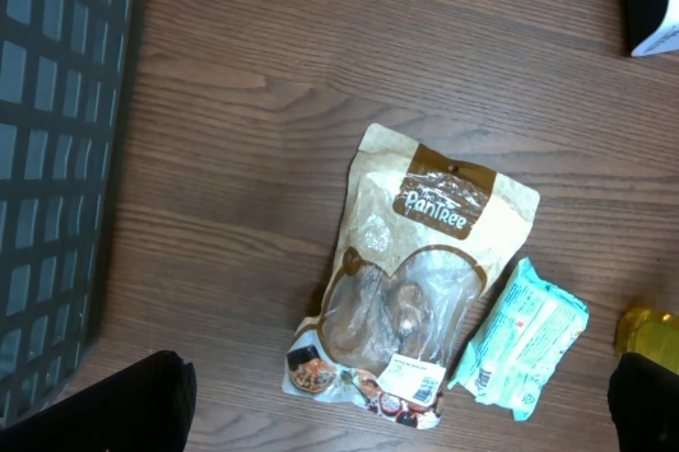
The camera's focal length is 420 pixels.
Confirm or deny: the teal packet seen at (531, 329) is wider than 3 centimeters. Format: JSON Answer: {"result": true}
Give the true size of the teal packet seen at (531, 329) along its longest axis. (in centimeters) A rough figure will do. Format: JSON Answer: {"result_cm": 12}
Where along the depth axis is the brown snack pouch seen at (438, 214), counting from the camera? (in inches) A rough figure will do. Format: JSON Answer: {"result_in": 13}
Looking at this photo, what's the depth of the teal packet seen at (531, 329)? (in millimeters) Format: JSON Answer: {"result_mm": 339}
